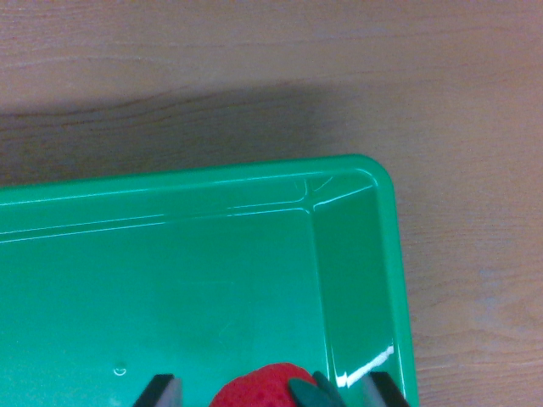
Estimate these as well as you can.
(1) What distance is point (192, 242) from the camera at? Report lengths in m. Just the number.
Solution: 0.430
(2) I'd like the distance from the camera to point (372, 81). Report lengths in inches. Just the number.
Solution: 17.6
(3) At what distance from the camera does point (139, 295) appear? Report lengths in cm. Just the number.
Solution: 42.5
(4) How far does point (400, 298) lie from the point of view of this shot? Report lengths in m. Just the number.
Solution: 0.320
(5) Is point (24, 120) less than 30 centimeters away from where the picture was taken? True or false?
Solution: false
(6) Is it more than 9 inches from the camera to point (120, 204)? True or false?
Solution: true
